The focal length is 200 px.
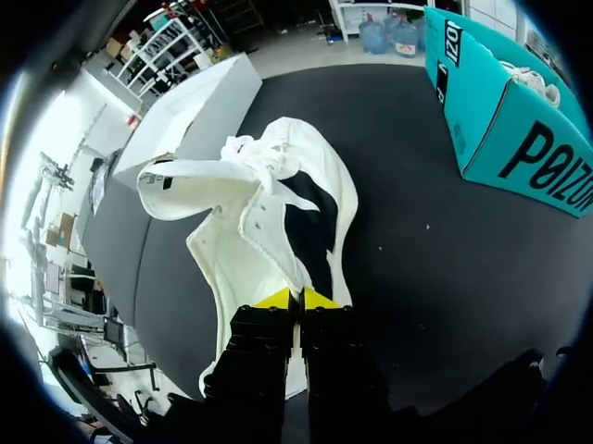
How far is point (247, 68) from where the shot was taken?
0.319 m

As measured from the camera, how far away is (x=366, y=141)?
0.241 meters

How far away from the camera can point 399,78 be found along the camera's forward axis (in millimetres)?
263

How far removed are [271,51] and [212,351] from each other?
11.022 ft

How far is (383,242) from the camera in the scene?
195 mm

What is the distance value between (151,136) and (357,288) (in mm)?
648

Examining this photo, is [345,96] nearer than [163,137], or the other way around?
[345,96]

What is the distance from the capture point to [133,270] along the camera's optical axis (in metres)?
0.334

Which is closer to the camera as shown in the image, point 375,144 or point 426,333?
point 426,333

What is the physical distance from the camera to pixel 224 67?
328 millimetres

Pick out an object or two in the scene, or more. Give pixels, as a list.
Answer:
- shoebox [491,101]

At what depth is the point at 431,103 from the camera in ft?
0.744

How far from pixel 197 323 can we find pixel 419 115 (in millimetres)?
459

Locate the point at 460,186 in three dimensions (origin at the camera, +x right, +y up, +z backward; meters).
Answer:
(0.201, 0.039, -0.178)

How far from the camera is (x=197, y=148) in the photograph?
256mm

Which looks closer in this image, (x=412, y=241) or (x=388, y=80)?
(x=412, y=241)

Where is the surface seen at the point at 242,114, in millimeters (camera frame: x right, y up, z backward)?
(-111, 206, -339)

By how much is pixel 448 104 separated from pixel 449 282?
0.235 metres
